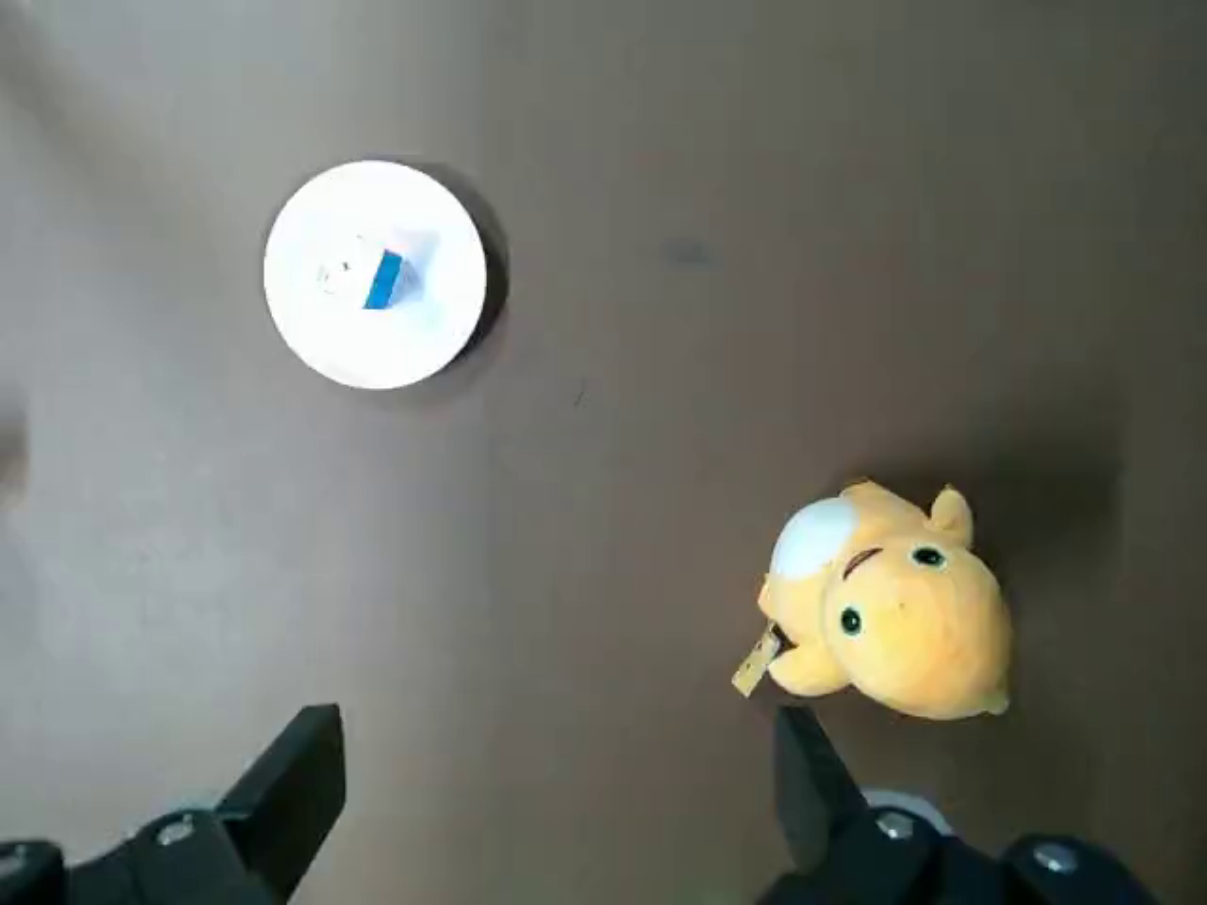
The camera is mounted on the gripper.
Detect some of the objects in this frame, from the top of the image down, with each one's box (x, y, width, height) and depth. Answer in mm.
1. white round plate: [264, 160, 223, 230]; 564 mm
2. yellow plush toy: [734, 481, 279, 239]; 425 mm

